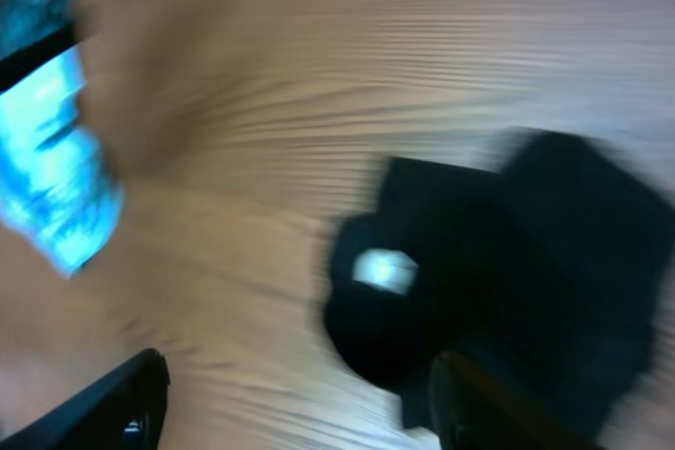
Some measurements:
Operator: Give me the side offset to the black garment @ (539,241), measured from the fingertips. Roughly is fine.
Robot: Right: 17 cm
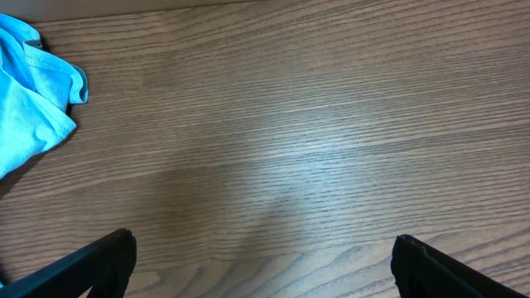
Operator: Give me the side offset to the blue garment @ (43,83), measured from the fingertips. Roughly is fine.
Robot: Left: 19 cm
